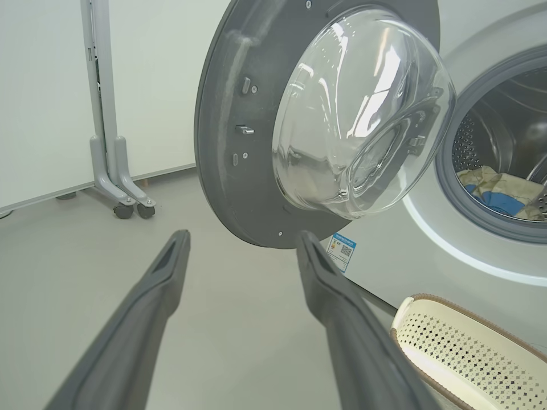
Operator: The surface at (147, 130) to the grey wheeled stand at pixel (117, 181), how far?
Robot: Around 8.9 inches, point to point.
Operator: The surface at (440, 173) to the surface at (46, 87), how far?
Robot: Around 40.2 inches, point to point.
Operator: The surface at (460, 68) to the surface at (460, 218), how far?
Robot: Around 11.2 inches, point to point.
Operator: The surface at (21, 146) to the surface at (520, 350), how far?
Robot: Around 50.5 inches, point to point.
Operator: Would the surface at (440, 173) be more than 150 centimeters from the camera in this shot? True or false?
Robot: false
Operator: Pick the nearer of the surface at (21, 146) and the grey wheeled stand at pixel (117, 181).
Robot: Should be the surface at (21, 146).
